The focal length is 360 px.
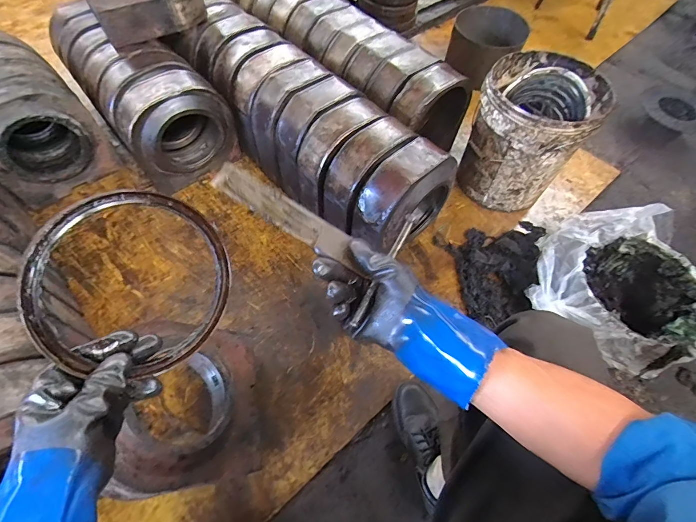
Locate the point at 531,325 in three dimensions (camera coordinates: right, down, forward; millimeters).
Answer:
(227, 80, 439)

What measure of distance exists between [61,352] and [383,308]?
30.7 cm

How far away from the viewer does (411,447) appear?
741 mm

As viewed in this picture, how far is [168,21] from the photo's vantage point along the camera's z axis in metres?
1.006

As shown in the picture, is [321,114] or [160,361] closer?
[160,361]

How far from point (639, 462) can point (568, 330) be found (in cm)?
16.2

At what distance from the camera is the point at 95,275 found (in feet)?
3.191

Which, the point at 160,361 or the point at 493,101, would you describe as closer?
the point at 160,361

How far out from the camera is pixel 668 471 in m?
0.292

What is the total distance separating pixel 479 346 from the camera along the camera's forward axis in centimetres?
34.7

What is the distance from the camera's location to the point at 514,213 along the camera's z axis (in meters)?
1.139

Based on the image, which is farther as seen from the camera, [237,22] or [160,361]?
[237,22]

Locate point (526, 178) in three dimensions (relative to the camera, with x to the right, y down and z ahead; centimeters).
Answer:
(50.4, -23.3, 100.4)

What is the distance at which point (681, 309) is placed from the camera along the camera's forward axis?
843mm

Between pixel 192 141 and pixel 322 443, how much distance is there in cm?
95.9

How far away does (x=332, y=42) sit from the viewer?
109.0 centimetres

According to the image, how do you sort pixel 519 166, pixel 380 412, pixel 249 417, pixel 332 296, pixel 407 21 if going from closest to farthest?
pixel 332 296 < pixel 249 417 < pixel 380 412 < pixel 519 166 < pixel 407 21

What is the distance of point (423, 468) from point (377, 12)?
5.567 ft

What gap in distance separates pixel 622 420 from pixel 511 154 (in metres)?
0.777

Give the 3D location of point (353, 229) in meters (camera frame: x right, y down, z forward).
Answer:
(0.015, -0.081, 0.928)

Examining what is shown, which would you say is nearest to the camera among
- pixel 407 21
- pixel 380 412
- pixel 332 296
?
pixel 332 296

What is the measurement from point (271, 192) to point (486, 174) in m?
0.809

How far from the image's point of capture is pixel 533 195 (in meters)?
1.084
